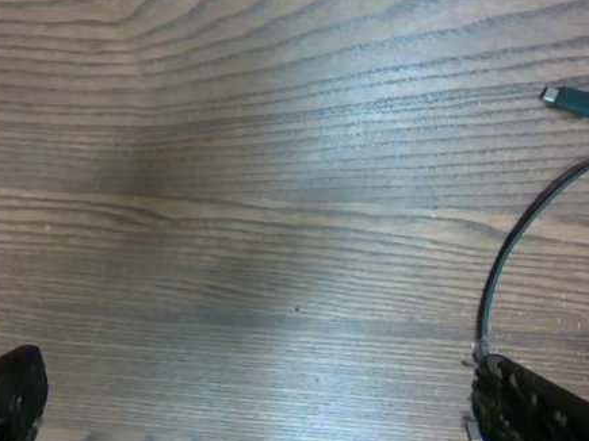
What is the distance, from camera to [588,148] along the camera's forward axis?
0.859ft

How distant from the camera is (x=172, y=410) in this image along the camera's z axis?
28.7cm

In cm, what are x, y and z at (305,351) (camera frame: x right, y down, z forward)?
(0.6, 8.3, 28.1)

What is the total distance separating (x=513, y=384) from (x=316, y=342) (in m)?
0.202

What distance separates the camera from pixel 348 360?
28.3 centimetres

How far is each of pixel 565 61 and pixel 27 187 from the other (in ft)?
1.047

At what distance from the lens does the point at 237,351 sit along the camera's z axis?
0.280 metres

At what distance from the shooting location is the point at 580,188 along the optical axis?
266 millimetres

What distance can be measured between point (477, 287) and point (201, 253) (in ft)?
0.558

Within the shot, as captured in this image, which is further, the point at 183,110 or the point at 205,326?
the point at 205,326

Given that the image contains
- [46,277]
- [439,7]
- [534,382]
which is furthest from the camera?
[46,277]

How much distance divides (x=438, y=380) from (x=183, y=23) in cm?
26.7

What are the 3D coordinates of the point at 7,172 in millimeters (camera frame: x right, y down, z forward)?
(-174, -29, 253)

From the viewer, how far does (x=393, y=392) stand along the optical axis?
0.289 m

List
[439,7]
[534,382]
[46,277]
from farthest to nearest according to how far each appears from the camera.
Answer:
[46,277] > [439,7] > [534,382]

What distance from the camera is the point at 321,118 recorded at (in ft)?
0.831

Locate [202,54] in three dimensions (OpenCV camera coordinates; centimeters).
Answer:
(-5.2, -9.4, 24.4)

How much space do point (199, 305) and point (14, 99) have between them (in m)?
0.165

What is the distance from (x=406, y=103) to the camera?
0.832 ft

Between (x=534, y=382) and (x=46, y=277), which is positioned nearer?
(x=534, y=382)

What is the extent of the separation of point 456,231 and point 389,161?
59 millimetres

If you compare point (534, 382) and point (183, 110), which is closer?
point (534, 382)

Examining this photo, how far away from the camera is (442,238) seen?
27.0 centimetres
